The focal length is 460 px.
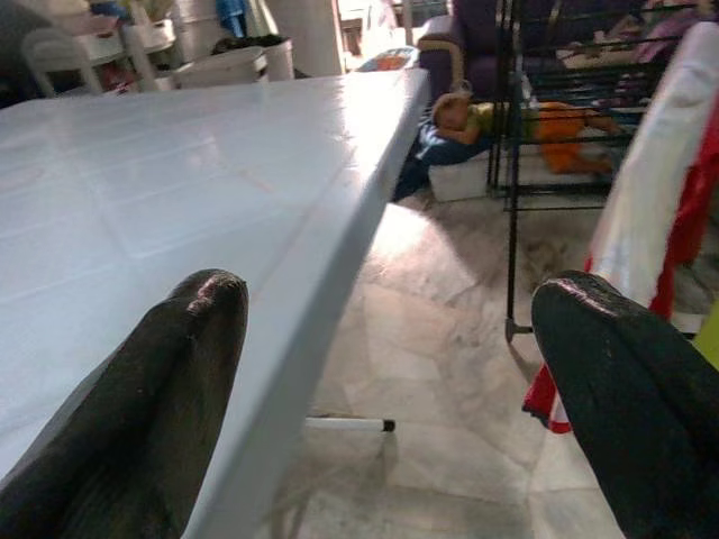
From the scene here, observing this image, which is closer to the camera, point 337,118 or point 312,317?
point 312,317

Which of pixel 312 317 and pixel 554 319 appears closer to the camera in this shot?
pixel 554 319

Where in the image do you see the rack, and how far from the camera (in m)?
[515, 137], 1.073 m

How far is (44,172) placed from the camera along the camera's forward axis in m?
0.46

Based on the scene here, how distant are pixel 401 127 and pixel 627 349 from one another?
0.42 m

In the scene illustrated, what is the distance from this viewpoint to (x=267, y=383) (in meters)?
0.19

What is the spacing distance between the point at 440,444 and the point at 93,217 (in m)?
0.79

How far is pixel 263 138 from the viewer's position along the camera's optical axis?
0.47 meters

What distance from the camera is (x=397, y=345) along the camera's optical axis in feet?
3.85

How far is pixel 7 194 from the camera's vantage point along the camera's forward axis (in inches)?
16.53

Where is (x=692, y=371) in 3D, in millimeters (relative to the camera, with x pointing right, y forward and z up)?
(46, 63, -14)

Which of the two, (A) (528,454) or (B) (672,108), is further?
(A) (528,454)

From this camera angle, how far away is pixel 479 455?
907mm

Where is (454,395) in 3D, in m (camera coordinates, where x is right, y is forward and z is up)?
(0.207, 1.028, -0.288)

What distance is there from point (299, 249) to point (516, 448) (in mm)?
817

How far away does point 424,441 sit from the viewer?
3.077 ft

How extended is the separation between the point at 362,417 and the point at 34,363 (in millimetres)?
844

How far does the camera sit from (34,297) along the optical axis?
10.54 inches
